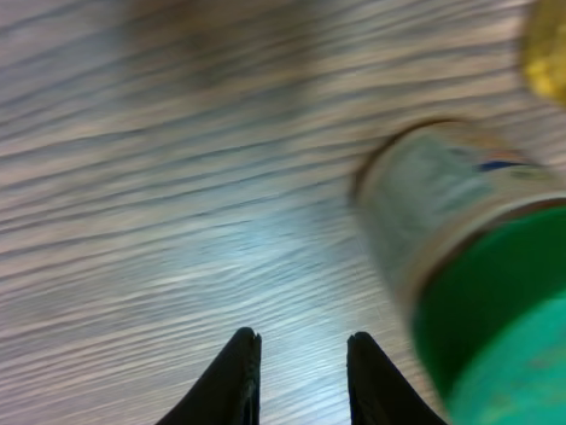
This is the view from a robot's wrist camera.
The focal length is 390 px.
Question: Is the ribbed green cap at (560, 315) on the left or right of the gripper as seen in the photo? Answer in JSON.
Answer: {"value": "right"}

